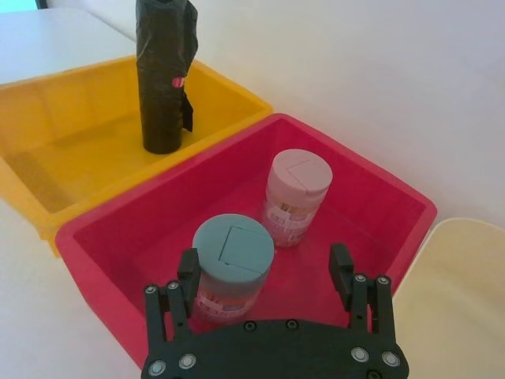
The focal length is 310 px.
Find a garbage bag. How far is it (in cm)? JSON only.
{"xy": [162, 78], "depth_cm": 28.5}
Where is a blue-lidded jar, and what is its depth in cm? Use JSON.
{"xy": [233, 250], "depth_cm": 18.4}
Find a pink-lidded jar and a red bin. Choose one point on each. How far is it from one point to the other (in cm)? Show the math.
Pink-lidded jar: at (297, 194), depth ≈ 23.6 cm
Red bin: at (370, 197), depth ≈ 29.4 cm
Difference in the image plane ≈ 7.8 cm
Depth difference = 29.4 − 23.6 = 5.8 cm
Straight-line distance = √(difference in the image plane² + depth difference²) = √(7.8² + 5.8²) = 9.7 cm
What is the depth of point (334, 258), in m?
0.162
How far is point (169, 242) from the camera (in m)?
0.272
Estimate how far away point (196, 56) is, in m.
0.465
